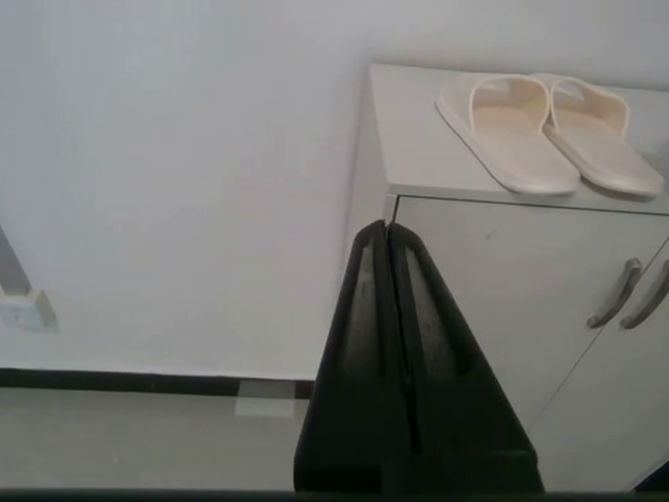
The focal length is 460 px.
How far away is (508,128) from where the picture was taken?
1.490 feet

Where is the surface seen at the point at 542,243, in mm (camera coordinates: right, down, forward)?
(202, -7, 435)

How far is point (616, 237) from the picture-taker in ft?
1.434

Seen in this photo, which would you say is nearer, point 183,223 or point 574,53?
point 574,53

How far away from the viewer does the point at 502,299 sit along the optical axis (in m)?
0.485

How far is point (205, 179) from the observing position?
2.422 feet

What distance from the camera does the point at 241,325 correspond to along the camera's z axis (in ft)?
3.143

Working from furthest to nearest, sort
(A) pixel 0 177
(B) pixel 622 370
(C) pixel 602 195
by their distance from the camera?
(A) pixel 0 177 → (B) pixel 622 370 → (C) pixel 602 195

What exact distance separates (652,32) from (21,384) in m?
1.398

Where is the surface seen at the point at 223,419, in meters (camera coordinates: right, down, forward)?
(-0.263, 0.396, 1.067)

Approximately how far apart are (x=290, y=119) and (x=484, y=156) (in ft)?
1.140

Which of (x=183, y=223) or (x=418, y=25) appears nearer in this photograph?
(x=418, y=25)

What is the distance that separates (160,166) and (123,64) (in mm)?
155

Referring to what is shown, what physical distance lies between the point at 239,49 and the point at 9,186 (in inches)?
17.53

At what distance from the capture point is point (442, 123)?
1.605ft

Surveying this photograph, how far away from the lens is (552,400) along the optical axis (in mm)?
629

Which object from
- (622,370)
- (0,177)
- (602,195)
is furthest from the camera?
(0,177)

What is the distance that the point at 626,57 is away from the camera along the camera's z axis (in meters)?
0.651

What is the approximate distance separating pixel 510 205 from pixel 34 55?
64.2cm

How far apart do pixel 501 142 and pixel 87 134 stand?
594 mm

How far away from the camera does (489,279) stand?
465 millimetres

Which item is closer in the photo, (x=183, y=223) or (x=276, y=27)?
(x=276, y=27)

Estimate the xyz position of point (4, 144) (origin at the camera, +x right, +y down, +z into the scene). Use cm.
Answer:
(-50.0, -16.1, 69.5)
